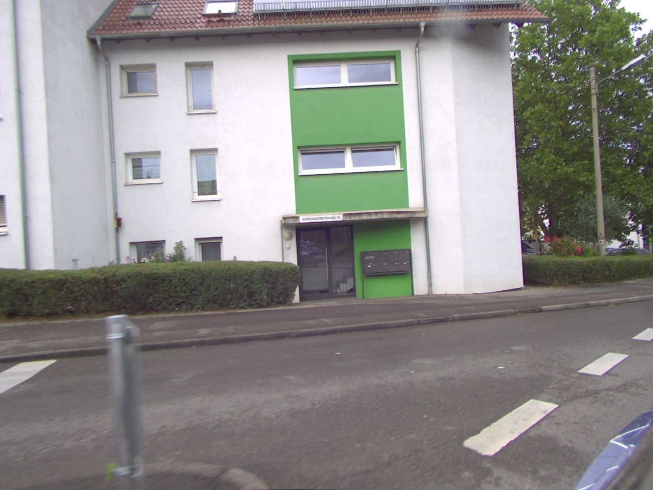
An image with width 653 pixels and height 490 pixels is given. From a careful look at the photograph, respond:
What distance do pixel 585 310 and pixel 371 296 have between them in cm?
566

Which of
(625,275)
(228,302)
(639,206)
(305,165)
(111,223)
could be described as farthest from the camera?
(639,206)

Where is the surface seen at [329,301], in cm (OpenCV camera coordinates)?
(7, 153, 1140)

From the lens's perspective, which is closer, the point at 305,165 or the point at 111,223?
the point at 111,223

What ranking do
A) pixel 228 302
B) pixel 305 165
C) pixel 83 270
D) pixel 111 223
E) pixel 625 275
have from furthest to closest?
pixel 625 275 → pixel 305 165 → pixel 111 223 → pixel 228 302 → pixel 83 270

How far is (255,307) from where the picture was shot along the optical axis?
10.4 metres

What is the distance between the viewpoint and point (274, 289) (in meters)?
10.5

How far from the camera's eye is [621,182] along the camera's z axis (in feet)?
76.7

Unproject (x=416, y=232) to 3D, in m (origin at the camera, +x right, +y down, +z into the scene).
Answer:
(2.90, -0.38, 13.43)

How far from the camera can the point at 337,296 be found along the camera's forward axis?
13.4m

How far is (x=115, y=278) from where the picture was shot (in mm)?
9020

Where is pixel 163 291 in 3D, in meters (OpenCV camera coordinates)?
(-3.91, 1.08, 9.47)

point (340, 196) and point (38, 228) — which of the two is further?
point (340, 196)

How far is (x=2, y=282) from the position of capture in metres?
8.19

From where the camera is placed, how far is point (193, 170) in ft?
42.4

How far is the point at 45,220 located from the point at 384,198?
9575 mm

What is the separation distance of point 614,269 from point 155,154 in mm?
18795

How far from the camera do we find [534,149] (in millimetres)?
28427

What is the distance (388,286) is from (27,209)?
33.8 ft

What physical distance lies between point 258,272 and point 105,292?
3622 millimetres

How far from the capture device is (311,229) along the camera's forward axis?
1334cm

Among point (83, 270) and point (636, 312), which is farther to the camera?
point (636, 312)

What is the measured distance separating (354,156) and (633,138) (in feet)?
58.9
